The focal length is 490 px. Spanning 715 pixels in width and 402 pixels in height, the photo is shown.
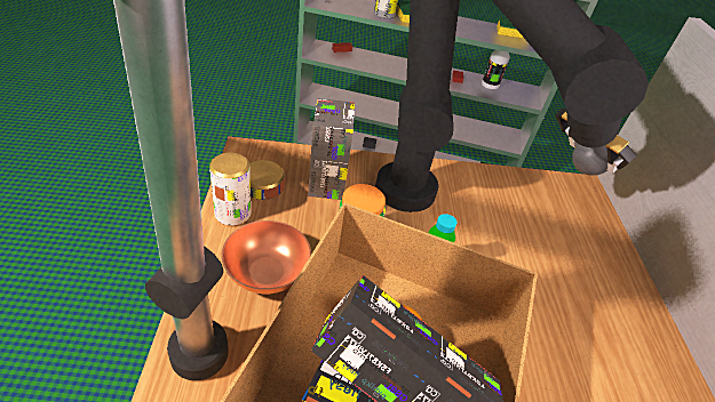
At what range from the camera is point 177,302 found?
527 millimetres

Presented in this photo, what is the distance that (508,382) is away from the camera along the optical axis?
0.63 metres

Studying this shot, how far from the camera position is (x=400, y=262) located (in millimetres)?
800

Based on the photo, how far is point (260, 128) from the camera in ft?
6.88

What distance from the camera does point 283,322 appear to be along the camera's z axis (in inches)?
25.49

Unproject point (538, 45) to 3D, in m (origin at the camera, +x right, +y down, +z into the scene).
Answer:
(0.233, -0.202, 0.645)

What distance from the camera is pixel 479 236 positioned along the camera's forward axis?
3.027 ft

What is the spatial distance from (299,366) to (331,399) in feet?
0.40

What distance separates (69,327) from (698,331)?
4.732 feet

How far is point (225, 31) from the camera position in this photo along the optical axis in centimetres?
272.7

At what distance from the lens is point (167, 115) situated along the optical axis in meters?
0.37

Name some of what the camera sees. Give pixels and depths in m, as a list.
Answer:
- box (331,147): 0.859 m
- ball (590,160): 0.862 m

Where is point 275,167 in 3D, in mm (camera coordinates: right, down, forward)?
(-162, -66, 939)
